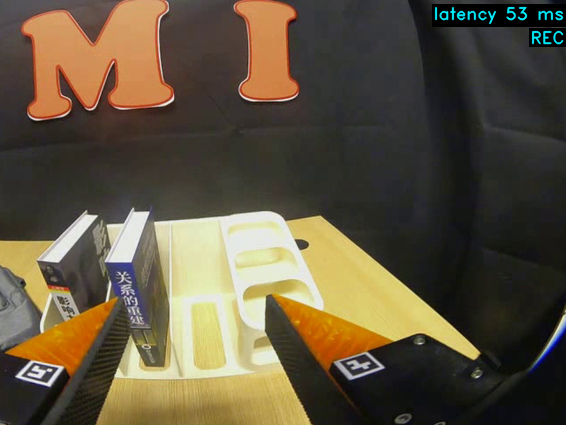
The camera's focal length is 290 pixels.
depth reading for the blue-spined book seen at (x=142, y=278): 278 millimeters
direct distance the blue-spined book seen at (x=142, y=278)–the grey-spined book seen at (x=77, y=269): 81 millimeters
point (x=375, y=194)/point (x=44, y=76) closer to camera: point (x=44, y=76)
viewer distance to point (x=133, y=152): 546 millimeters
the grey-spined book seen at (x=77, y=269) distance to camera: 256 millimeters
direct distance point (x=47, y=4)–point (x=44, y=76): 212 millimeters
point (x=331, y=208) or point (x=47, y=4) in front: point (x=47, y=4)
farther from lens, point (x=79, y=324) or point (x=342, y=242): point (x=342, y=242)
